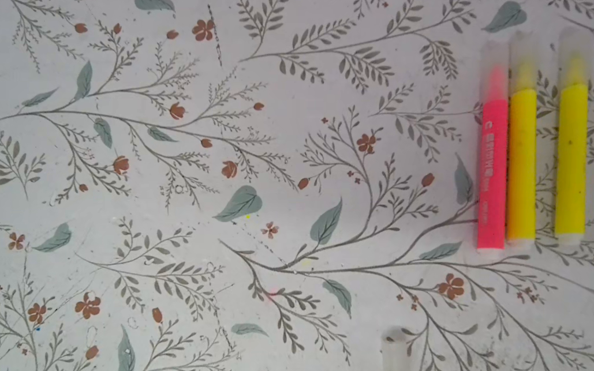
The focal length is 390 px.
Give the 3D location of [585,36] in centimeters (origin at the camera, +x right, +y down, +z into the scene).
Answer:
(19.9, -9.4, 28.8)

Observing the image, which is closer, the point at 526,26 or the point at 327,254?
the point at 327,254

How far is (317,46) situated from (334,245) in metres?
0.135

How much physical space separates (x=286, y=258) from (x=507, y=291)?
0.146m

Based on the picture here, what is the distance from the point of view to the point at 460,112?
0.281 m

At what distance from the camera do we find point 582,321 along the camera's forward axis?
24.7 centimetres

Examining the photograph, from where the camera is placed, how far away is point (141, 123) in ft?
0.919

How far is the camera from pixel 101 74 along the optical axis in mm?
289

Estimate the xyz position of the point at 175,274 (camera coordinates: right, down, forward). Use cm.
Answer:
(-8.3, 5.8, 25.6)

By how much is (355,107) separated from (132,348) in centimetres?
21.7

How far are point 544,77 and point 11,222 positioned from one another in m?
0.386

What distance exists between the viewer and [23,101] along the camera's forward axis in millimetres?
285

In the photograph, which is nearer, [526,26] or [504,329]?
[504,329]

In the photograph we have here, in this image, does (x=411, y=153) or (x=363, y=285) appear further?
(x=411, y=153)

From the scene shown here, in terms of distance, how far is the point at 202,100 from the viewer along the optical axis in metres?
0.284

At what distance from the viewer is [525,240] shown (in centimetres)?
24.6

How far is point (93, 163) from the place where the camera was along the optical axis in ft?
0.898

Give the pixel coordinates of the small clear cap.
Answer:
(397, 370)
